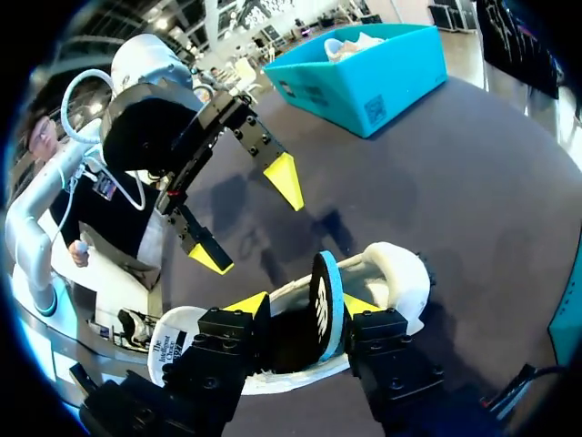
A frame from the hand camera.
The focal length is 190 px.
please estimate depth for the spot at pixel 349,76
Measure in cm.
19.5 cm

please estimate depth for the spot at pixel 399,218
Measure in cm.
21.1 cm

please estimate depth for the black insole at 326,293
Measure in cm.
9.5 cm

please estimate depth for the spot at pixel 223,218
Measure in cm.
39.7 cm

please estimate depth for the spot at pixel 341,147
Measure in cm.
30.9 cm

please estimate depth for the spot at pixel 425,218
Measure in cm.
19.4 cm

